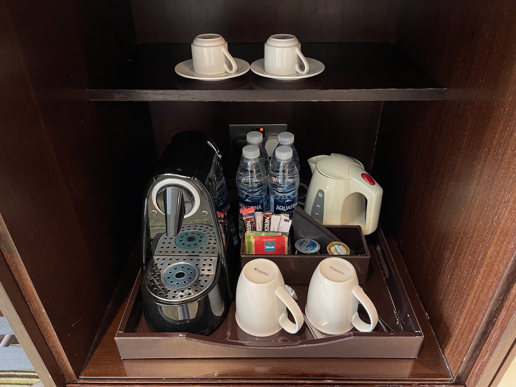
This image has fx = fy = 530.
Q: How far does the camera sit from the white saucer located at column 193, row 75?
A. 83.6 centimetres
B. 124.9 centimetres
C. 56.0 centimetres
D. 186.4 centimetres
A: A
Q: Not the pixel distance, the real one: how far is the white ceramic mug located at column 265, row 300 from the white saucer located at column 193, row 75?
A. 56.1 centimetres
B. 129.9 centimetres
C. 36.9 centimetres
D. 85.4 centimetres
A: C
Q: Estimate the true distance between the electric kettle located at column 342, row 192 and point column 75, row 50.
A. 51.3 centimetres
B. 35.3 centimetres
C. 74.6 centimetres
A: A
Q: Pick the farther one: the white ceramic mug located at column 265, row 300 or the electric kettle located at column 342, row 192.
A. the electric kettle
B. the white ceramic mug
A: A
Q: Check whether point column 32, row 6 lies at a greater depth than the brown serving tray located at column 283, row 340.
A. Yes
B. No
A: B
